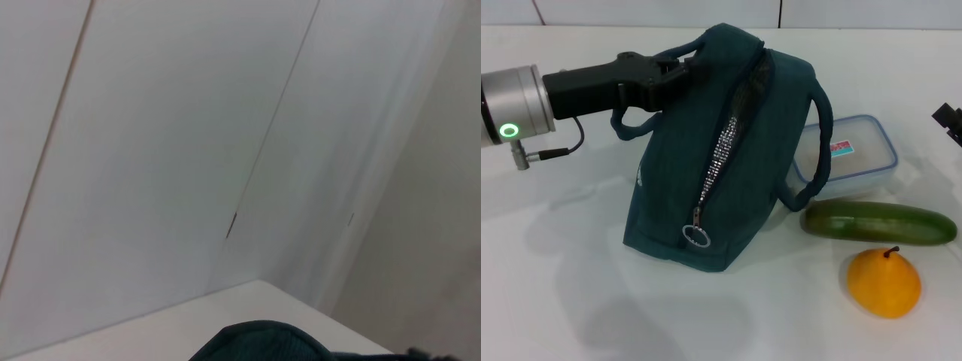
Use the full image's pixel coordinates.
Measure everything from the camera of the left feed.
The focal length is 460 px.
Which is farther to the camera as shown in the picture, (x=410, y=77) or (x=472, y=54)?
(x=472, y=54)

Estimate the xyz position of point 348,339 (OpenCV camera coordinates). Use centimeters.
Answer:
(19.6, 27.4, 80.4)

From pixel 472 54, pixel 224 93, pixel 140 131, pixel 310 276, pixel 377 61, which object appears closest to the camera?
pixel 140 131

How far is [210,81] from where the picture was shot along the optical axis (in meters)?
0.521

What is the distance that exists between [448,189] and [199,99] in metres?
1.383

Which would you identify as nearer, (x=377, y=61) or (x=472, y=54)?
(x=377, y=61)

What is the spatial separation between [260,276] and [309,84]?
0.405m

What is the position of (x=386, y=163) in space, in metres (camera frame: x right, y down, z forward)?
(0.507, -0.064, 1.544)

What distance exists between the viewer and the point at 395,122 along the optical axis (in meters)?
1.389

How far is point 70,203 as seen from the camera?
0.414m

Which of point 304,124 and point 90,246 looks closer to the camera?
point 90,246

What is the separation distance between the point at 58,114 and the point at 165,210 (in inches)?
8.31

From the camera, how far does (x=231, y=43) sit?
52.7 centimetres

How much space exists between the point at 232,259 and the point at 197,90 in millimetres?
362

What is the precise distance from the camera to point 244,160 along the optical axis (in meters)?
0.669

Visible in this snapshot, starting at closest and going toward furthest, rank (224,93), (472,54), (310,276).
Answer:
(224,93)
(310,276)
(472,54)

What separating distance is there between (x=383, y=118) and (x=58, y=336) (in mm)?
1017

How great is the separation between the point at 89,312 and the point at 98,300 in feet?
0.052

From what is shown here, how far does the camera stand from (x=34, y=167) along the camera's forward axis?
1.194 ft

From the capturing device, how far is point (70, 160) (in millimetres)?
394

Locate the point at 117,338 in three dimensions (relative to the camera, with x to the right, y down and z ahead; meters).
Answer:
(-0.136, 0.179, 0.532)

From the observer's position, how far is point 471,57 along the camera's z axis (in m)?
1.612

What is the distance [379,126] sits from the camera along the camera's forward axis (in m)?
1.236
